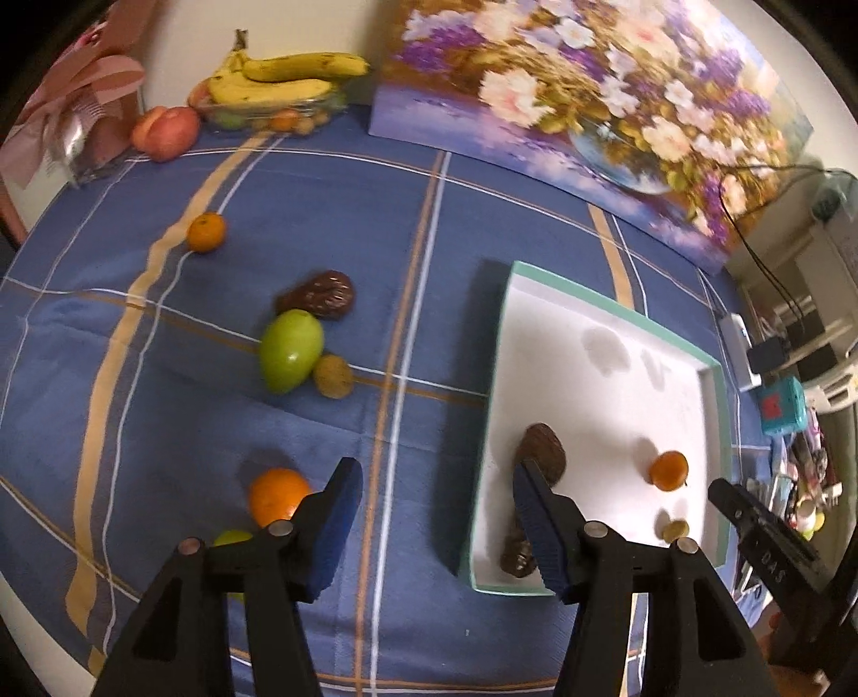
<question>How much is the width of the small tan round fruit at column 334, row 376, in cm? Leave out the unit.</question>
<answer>2.3</answer>
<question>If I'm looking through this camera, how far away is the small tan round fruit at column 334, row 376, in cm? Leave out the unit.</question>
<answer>18.4</answer>
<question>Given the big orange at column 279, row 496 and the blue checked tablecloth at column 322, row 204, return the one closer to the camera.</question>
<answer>big orange</answer>
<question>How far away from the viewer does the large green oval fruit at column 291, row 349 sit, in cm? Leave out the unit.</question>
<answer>17.2</answer>
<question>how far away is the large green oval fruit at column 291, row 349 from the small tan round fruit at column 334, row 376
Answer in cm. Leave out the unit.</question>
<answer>2.9</answer>
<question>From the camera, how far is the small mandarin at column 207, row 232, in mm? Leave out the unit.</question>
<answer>193</answer>
